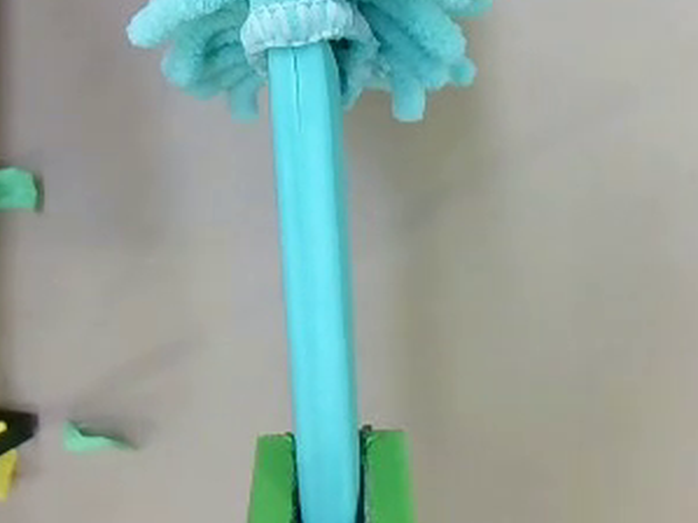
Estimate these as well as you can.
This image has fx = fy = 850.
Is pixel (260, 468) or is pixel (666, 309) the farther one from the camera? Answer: pixel (666, 309)
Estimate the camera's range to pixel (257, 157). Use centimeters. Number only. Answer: 37.1
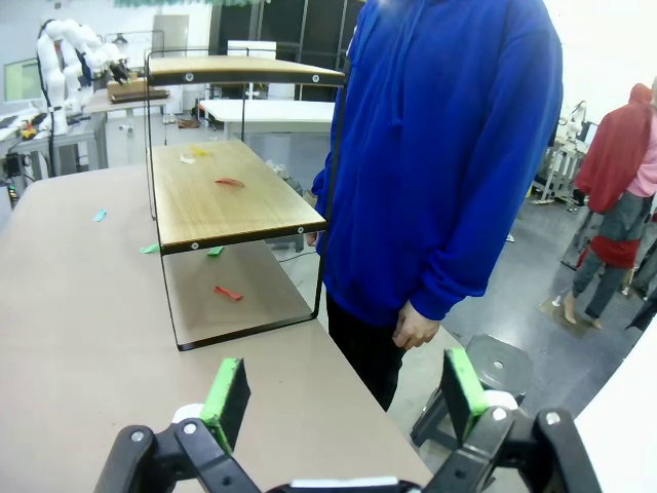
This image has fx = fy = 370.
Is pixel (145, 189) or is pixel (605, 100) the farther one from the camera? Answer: pixel (605, 100)
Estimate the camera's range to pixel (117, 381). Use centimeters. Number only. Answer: 39.0
